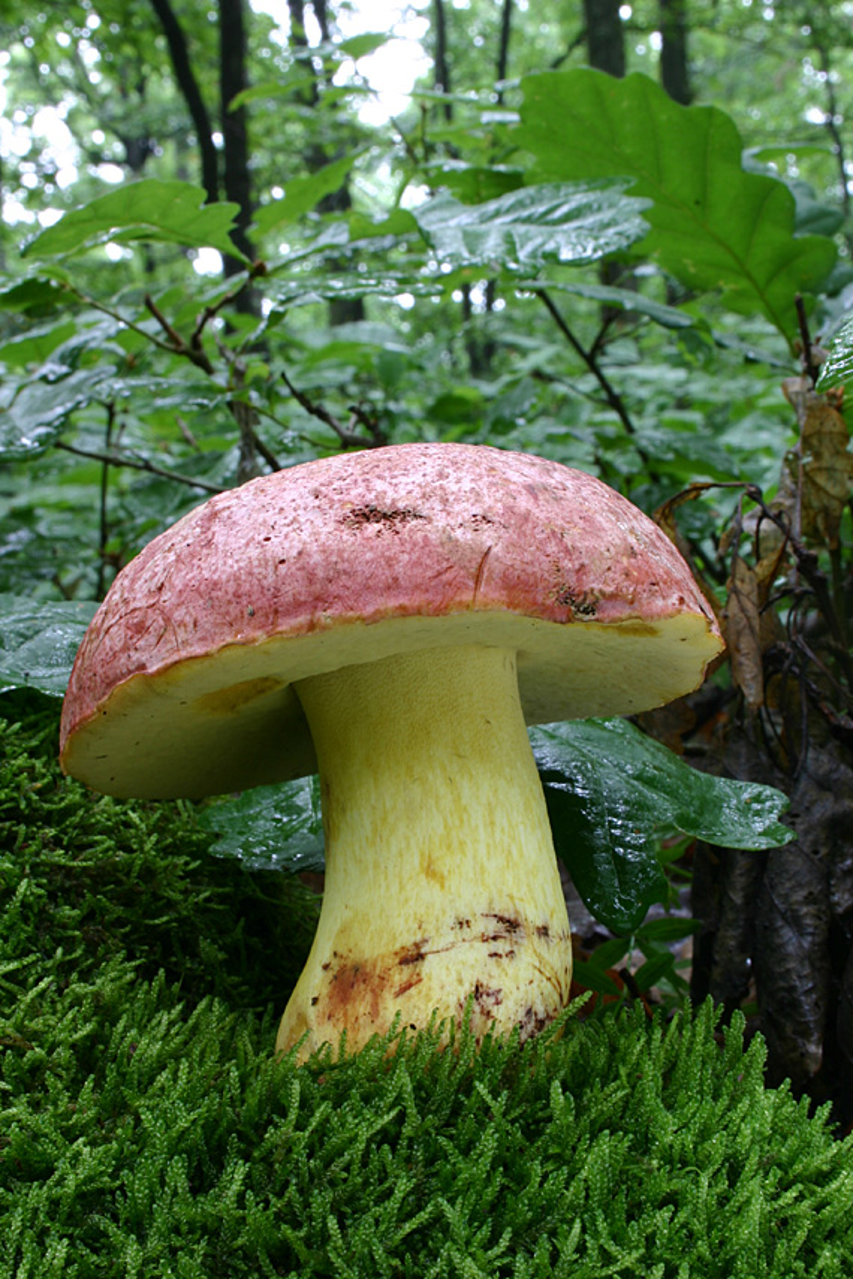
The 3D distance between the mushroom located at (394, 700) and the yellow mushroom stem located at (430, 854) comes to 1.1 inches.
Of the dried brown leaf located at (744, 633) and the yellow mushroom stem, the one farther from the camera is the dried brown leaf.
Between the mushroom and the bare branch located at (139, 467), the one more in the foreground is the mushroom.
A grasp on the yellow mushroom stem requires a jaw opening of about 1.6 inches.
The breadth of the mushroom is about 4.5 inches.
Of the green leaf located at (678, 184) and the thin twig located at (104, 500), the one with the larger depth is the thin twig.
